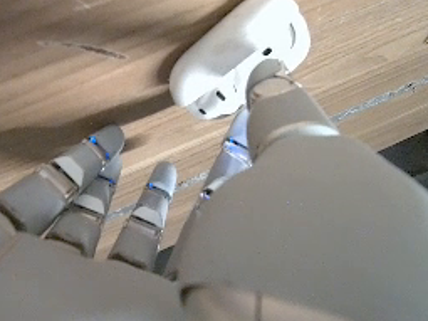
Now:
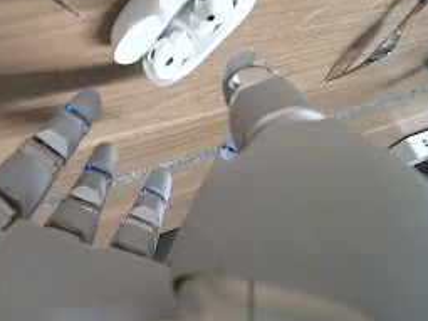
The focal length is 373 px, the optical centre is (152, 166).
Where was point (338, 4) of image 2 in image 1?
out of view
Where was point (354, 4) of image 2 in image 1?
out of view
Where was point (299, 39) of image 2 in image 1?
[388, 11]
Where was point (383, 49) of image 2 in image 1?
out of view
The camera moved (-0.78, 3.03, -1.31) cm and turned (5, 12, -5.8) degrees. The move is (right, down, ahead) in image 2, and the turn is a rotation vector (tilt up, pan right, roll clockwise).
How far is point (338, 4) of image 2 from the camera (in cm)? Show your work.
Match in image 1: out of view, so can't triangulate
Depth by eye ≈ 23.5 cm
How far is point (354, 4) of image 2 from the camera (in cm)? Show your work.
Match in image 1: out of view, so can't triangulate
Depth by eye ≈ 24.4 cm
